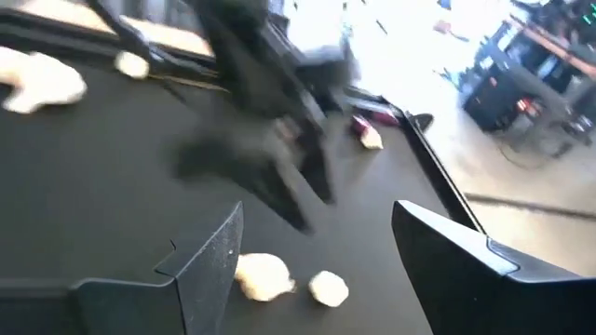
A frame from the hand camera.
How far off is the bulbs at (x=263, y=277) from whoever took this picture? -> 29.4 centimeters
Tell me which way, left or right, the TCP should go for the bulbs at (x=263, y=277). -> left
Along the hand's up/down axis, how far is the bulbs at (x=263, y=277) from the gripper's pointing line? -> down: 14.8 centimeters
